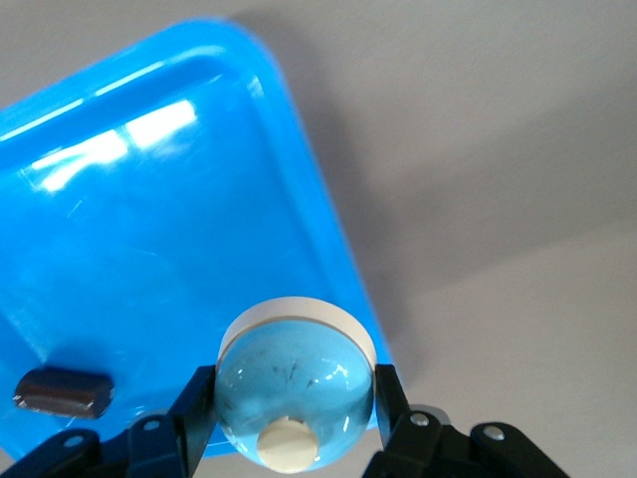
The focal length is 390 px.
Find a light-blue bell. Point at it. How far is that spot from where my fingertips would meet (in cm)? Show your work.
Where the fingertips would meet: pixel (295, 380), depth: about 16.4 cm
Light-blue bell: pixel (295, 377), depth: about 12.3 cm
Forward = object depth - fingertip depth = 12.3 - 16.4 = -4.1 cm
Right of the fingertips: about 0.3 cm
Down from the fingertips: about -1.6 cm
Total distance = sqrt(forward^2 + right^2 + down^2) = sqrt((-4.1)^2 + 0.3^2 + (-1.6)^2) = 4.4 cm
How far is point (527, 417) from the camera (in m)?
0.29
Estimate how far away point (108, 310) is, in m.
0.28
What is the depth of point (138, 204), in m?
0.24
